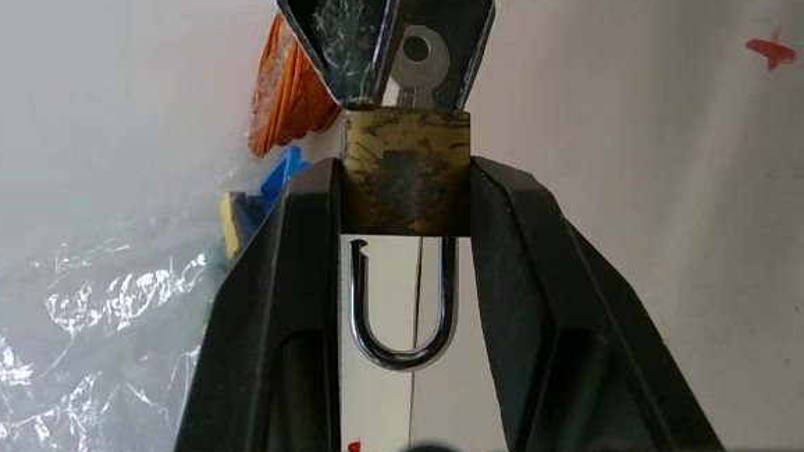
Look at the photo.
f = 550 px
Give me the width of the small yellowish brass padlock, please. Answer in centimeters. Tell me briefly.
Answer: roughly 2.2 cm
depth from camera for the small yellowish brass padlock
Answer in centimeters. Tell me briefly.
Answer: Roughly 9.5 cm from the viewpoint.
